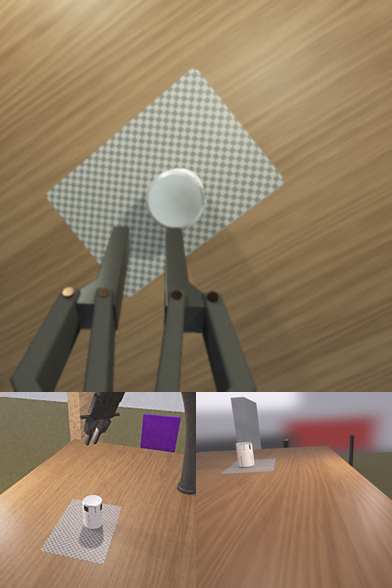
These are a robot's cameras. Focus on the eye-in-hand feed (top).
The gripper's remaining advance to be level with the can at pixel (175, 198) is 19 cm.
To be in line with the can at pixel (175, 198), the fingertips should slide 2 cm right.
